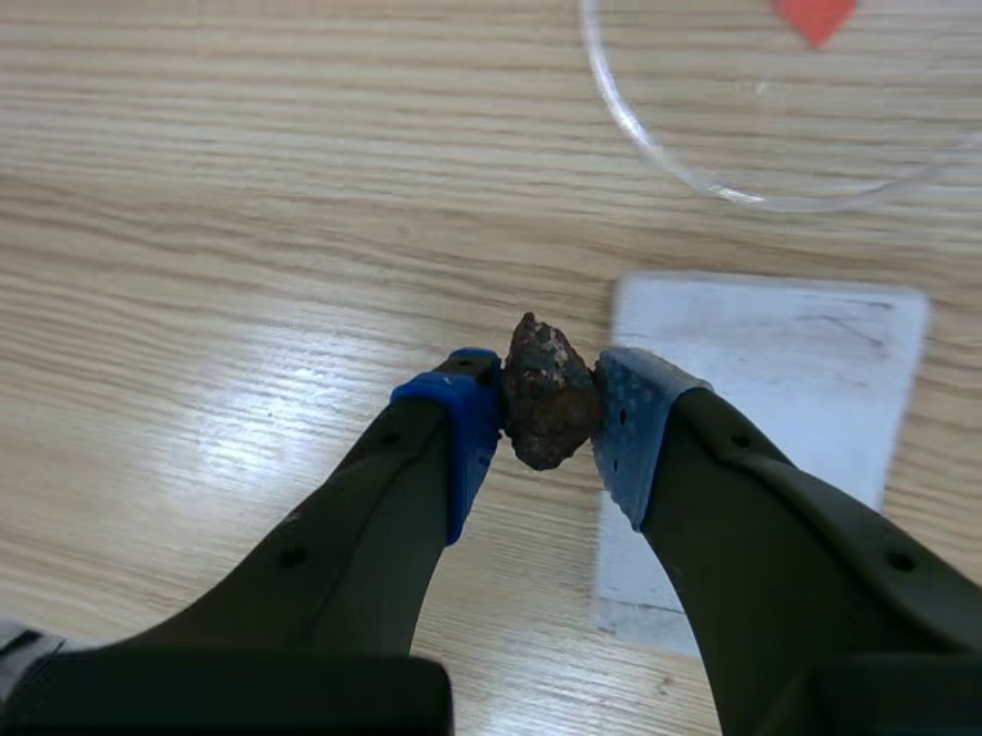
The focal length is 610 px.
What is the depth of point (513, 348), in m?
0.132
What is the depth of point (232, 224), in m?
0.166
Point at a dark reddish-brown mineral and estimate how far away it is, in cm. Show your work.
Pixel: (554, 410)
Opposite edges: (549, 327), (556, 467)
Size in pixels = sqrt((556 - 549)**2 + (467 - 327)**2) = 140 px
Real size ~ 3.1 cm
Depth = focal length * real size / size in pixels = 610 * 3.1 / 140 = 13.5 cm
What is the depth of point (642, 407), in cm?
11.7
